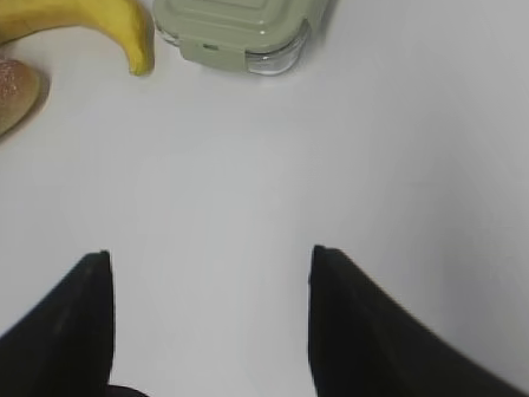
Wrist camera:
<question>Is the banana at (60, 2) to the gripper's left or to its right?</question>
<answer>left</answer>
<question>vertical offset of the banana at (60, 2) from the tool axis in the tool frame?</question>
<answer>0.8 cm up</answer>
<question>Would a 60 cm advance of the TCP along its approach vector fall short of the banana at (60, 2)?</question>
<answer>no</answer>
